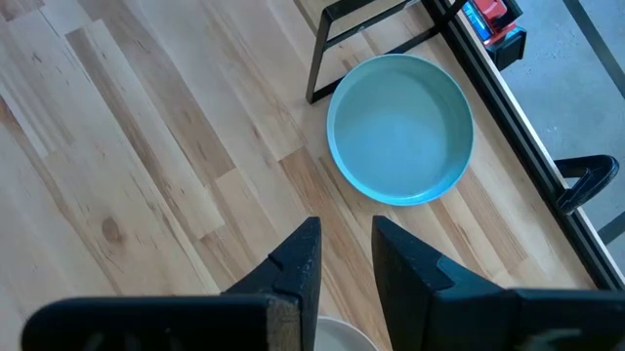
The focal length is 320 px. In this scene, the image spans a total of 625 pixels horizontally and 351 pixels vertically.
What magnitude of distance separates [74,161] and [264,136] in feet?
0.694

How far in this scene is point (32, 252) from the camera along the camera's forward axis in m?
0.337

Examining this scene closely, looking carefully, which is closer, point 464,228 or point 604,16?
point 464,228

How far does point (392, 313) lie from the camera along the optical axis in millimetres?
84

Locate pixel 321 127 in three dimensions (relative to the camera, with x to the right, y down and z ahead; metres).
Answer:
(0.004, -0.061, 0.391)

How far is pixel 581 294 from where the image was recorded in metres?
0.036

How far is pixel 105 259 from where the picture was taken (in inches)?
13.64

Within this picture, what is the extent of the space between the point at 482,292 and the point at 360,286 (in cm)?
34.3

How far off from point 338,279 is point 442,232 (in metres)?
0.145

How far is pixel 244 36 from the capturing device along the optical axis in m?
0.387

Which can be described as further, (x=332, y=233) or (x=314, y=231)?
(x=332, y=233)

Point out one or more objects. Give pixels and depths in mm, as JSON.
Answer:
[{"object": "pale grey-green plate", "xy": [400, 128], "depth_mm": 402}]

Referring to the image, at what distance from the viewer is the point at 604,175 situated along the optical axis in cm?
38.7

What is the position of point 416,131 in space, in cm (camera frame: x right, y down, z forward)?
(12.5, -5.8, 40.4)

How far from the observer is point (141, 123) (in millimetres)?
363

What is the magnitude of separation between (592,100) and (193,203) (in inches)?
72.00

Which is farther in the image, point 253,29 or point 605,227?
point 605,227

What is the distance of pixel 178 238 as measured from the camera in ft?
1.177
